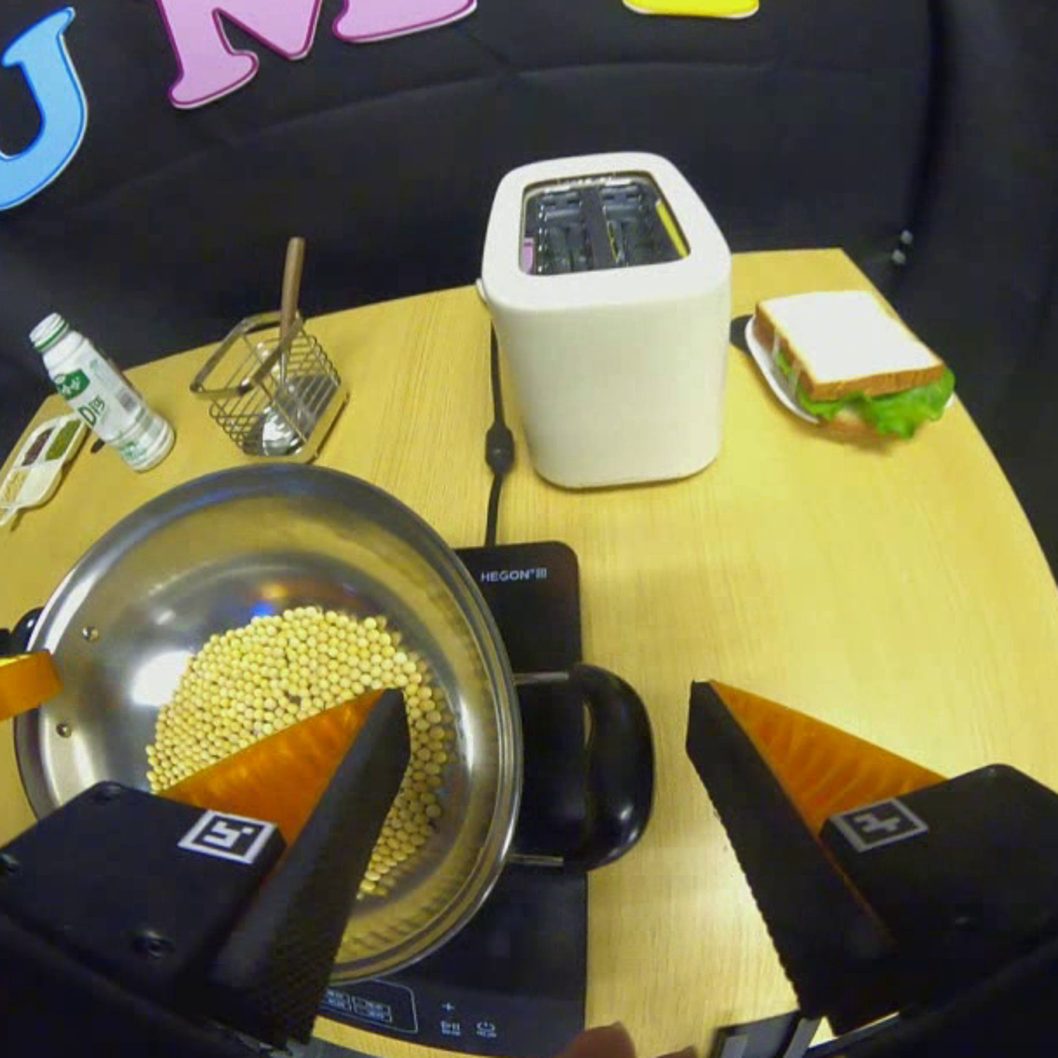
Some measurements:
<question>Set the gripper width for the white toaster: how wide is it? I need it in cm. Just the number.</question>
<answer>11.1</answer>
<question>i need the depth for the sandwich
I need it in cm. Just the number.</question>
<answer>30.2</answer>
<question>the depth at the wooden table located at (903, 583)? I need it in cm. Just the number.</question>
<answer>26.3</answer>
